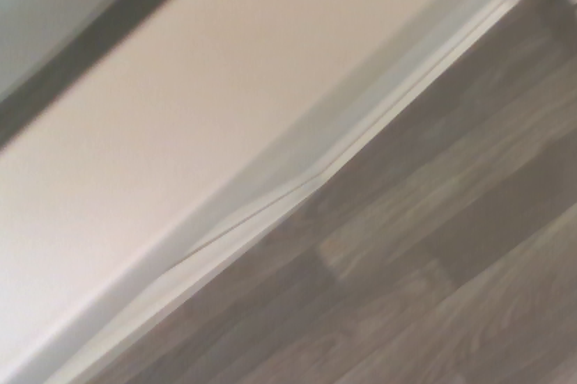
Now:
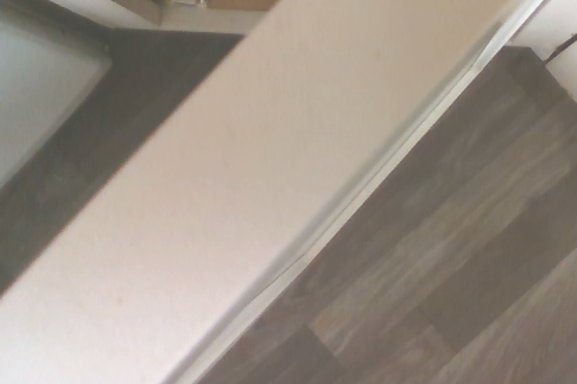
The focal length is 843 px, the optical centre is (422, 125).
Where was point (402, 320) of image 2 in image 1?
[408, 250]
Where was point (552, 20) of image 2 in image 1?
out of view
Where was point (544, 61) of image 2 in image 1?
[576, 4]
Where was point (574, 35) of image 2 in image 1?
out of view
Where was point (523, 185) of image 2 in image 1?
[540, 129]
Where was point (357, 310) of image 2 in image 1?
[365, 237]
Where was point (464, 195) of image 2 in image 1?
[481, 133]
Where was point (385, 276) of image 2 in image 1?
[395, 205]
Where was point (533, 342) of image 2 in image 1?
[535, 283]
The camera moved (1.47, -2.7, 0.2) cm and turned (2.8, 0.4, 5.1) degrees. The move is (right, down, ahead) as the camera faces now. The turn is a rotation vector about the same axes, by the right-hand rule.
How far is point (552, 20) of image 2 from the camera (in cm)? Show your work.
Same point in image 1: out of view, so can't triangulate
Estimated depth ≈ 71.4 cm
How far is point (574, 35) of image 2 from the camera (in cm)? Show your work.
Same point in image 1: out of view, so can't triangulate
Estimated depth ≈ 75.3 cm
